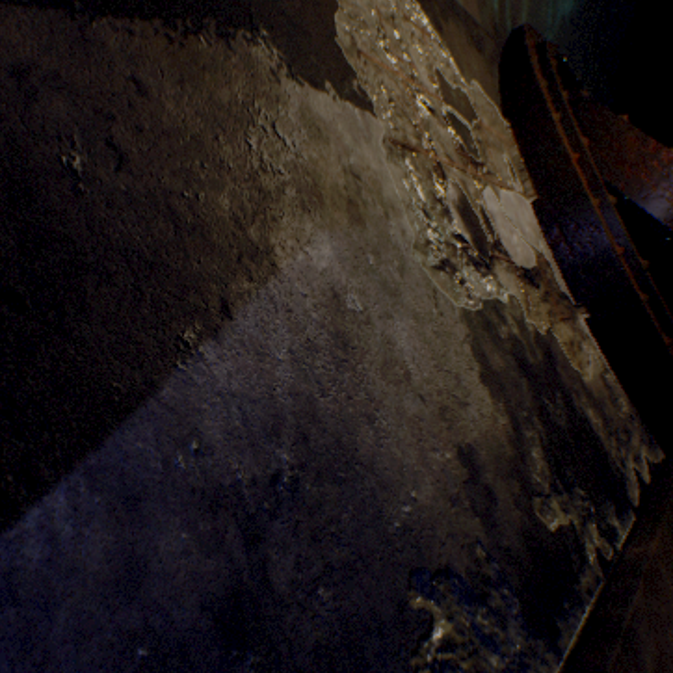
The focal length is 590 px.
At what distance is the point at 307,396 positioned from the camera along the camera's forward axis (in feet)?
3.76

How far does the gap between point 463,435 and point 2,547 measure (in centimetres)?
107

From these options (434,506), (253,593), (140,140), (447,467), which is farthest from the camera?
(447,467)

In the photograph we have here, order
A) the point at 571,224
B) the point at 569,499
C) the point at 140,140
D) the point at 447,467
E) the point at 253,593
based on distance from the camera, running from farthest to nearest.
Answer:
1. the point at 571,224
2. the point at 569,499
3. the point at 447,467
4. the point at 140,140
5. the point at 253,593

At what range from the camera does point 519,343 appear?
2.16 metres

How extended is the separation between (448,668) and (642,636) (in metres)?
0.80

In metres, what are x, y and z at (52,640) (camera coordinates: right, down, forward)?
(-0.39, 0.42, 0.77)

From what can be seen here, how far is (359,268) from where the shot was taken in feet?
4.62

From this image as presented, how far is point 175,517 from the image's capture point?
924 millimetres

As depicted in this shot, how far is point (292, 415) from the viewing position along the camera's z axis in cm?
111

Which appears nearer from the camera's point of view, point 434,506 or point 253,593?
point 253,593

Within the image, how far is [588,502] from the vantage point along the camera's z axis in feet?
6.81

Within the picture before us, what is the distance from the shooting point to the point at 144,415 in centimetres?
95

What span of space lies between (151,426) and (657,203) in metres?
2.97

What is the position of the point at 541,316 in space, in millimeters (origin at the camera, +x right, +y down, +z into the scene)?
(821, -71, 2525)

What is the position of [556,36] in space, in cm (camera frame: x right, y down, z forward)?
(167, -230, 488)

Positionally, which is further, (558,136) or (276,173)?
(558,136)

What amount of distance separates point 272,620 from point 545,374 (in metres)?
1.59

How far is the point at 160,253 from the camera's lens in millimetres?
1069

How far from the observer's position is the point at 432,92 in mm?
2441

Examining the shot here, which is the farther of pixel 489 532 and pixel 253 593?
pixel 489 532

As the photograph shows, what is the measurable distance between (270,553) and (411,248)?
3.25 feet

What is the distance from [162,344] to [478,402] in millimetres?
960
